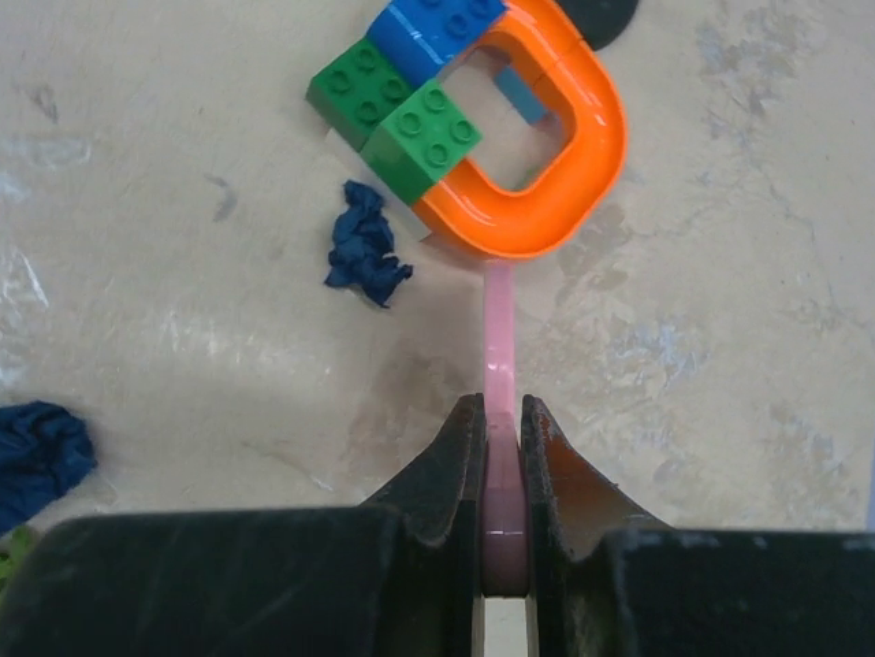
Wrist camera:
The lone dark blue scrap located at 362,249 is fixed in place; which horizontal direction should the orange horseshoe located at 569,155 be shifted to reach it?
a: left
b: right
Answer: a
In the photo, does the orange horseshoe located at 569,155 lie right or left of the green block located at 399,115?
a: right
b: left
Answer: a
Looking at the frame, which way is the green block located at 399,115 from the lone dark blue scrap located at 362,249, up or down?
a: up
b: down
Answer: a
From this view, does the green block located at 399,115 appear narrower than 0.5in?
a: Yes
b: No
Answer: b
